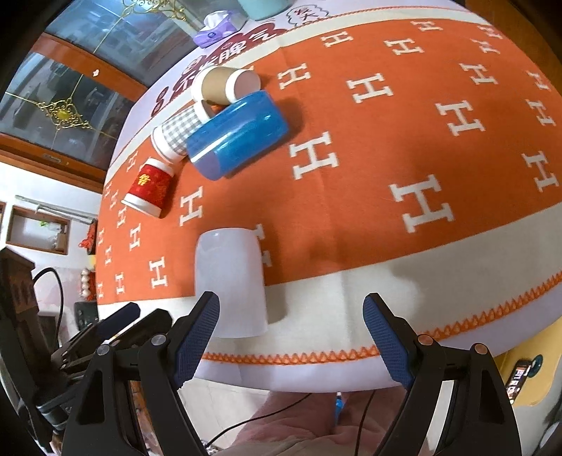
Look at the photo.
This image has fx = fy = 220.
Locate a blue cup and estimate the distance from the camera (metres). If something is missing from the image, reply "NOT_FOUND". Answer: x=239, y=135, 0.202 m
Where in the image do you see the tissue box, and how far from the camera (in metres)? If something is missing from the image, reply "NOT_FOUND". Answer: NOT_FOUND
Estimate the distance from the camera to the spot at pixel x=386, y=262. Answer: 0.173 m.
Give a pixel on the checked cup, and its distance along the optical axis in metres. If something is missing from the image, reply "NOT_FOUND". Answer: x=175, y=135, 0.250 m
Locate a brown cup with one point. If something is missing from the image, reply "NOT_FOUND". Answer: x=222, y=84
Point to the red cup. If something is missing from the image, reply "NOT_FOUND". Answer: x=149, y=185
